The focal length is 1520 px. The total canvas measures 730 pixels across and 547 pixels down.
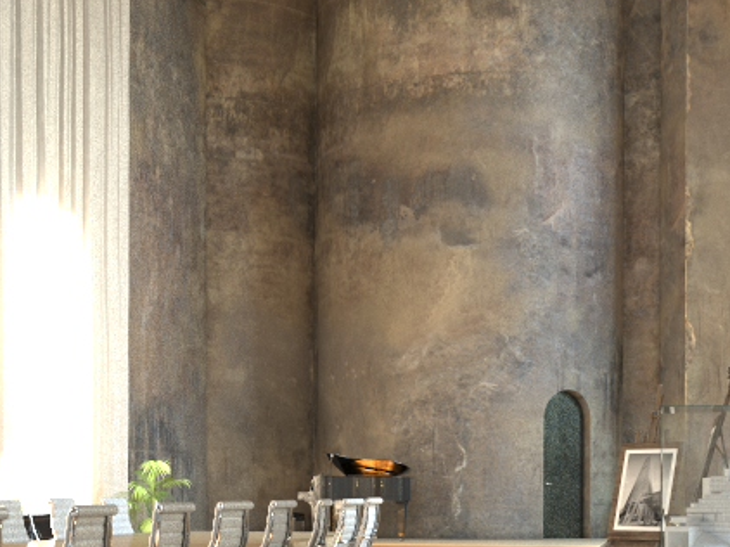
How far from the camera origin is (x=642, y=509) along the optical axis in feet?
47.7

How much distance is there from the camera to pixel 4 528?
8921 millimetres

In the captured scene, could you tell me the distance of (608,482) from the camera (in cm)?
2396

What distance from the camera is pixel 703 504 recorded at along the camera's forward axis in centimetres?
2694

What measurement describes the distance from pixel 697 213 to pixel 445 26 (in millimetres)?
8482

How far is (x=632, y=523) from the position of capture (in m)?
14.6

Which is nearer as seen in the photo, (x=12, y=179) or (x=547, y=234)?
(x=12, y=179)

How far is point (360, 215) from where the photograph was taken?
79.9ft

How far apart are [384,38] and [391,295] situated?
396 centimetres

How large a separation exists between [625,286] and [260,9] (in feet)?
24.2

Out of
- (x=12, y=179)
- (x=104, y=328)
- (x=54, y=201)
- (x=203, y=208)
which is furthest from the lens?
(x=203, y=208)

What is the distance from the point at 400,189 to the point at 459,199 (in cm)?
96

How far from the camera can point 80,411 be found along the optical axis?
18.7 meters

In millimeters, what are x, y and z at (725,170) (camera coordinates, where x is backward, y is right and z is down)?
(-16488, 3739, -1026)

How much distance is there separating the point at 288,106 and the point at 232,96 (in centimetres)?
104

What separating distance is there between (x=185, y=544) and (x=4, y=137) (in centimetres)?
1126

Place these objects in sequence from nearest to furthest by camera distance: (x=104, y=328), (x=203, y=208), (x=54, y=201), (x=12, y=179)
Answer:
1. (x=12, y=179)
2. (x=54, y=201)
3. (x=104, y=328)
4. (x=203, y=208)

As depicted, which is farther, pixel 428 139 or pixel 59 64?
pixel 428 139

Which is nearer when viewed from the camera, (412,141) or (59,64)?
(59,64)

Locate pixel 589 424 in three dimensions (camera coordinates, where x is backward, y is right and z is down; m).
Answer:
(-23.80, 3.47, 2.36)

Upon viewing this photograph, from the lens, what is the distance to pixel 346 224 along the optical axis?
80.7 ft

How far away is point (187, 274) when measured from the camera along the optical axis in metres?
23.6

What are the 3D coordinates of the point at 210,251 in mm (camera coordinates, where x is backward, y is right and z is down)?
(-24606, -2489, -333)
